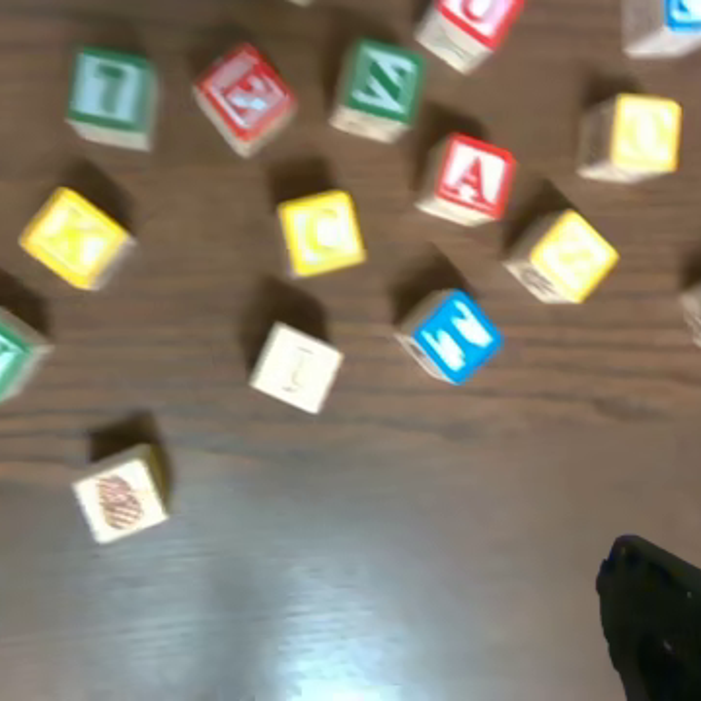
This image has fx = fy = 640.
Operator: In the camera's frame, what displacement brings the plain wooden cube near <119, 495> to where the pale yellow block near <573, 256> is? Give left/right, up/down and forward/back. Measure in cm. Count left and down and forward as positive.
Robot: -19.6, -10.2, 1.4
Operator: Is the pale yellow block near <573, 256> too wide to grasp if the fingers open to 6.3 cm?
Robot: No.
